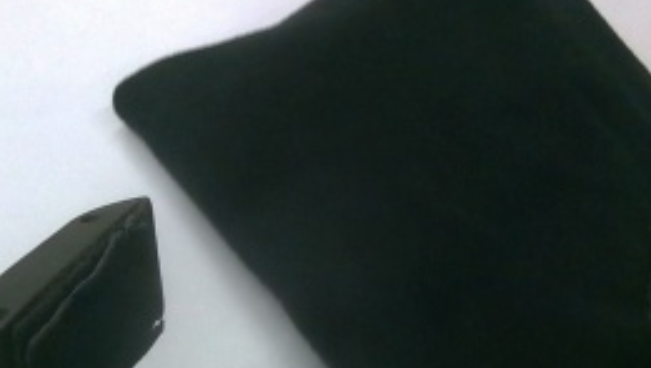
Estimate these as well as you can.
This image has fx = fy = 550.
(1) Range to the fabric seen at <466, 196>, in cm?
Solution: 19.1
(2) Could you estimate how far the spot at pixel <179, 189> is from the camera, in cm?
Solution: 20.2
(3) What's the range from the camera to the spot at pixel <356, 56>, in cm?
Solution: 22.3
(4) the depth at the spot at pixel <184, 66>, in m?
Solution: 0.218
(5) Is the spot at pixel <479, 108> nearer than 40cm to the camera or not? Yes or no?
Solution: Yes
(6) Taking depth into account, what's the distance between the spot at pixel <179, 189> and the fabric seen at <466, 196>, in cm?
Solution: 10.4
